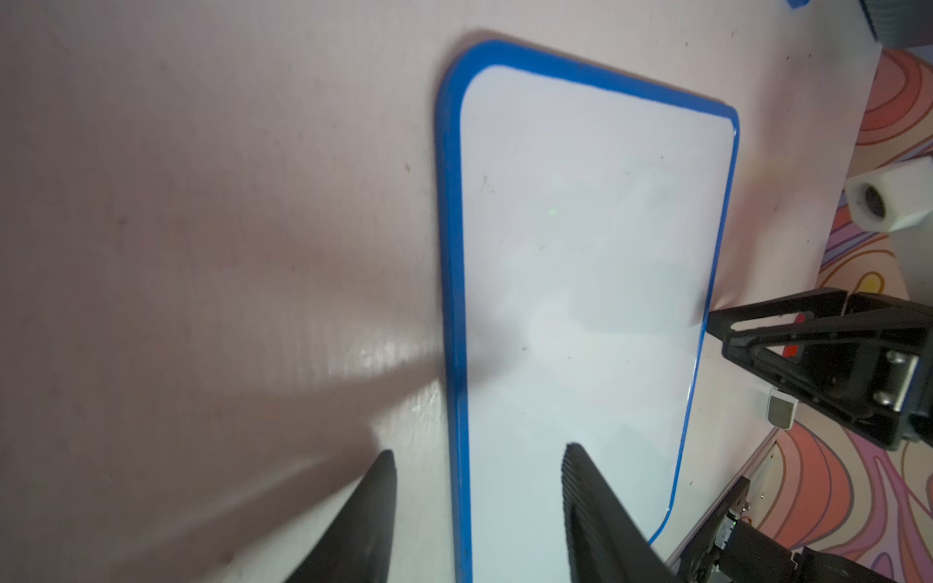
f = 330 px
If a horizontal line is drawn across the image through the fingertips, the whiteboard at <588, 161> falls above it.
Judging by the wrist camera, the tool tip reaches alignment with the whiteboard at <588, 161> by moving up.
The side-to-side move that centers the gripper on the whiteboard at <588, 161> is 5 centimetres to the right.
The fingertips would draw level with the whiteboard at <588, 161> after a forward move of 7 centimetres.
